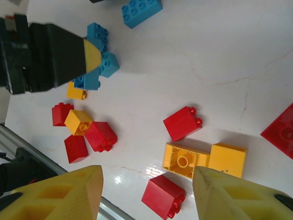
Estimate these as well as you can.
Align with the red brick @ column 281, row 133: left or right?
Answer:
right
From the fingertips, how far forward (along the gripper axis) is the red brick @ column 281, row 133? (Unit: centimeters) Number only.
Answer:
6.8
